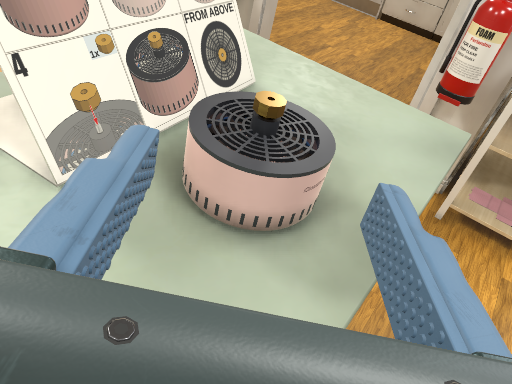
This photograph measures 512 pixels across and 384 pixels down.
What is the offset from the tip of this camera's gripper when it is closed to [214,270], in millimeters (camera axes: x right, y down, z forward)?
(-45, 83, 263)

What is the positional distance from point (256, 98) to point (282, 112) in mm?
32

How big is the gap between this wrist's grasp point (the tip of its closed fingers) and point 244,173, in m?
0.26

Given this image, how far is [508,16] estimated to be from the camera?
1486 millimetres

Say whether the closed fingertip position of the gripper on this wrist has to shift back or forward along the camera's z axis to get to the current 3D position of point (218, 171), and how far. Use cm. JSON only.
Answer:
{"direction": "forward", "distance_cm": 27.3}

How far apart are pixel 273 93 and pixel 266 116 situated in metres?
0.03

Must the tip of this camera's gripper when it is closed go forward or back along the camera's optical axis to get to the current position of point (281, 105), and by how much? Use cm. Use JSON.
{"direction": "forward", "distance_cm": 29.3}

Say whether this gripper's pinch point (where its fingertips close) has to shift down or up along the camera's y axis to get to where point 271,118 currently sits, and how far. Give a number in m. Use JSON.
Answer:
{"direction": "up", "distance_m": 0.076}

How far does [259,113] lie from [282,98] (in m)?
0.03

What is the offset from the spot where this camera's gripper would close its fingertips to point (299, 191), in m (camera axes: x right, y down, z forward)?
(0.043, 0.004, 0.289)

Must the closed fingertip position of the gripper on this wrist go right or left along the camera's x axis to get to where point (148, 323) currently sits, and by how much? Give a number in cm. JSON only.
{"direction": "left", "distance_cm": 1.9}

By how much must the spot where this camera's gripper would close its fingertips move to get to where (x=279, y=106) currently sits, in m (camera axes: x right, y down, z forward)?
(0.021, -0.086, 0.290)

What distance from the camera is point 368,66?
10.800ft

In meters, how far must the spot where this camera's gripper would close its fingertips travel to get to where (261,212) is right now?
0.29

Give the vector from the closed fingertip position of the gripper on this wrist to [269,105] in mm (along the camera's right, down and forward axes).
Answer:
(11, -87, 287)

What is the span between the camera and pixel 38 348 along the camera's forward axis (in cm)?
5.2

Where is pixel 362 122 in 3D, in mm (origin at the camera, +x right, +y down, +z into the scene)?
(187, -122, 732)

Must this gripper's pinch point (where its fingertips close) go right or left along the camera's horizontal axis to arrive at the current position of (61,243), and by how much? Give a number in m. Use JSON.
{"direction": "left", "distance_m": 0.043}

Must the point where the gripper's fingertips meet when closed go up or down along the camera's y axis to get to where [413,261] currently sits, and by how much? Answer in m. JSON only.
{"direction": "down", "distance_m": 0.024}

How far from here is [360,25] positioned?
13.596 feet
